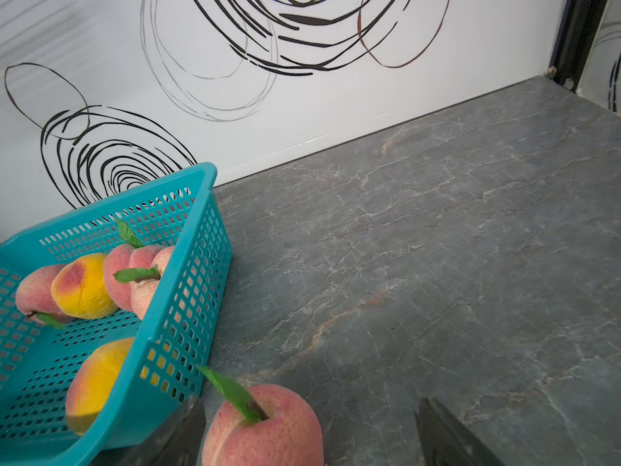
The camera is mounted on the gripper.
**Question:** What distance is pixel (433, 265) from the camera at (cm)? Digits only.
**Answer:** 24.2

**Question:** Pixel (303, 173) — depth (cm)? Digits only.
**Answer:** 41.8

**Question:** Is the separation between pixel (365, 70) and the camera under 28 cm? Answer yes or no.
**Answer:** no

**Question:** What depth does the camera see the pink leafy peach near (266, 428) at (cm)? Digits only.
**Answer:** 14.4

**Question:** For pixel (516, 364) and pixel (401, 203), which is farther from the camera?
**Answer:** pixel (401, 203)

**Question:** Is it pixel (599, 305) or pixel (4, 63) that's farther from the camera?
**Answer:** pixel (4, 63)

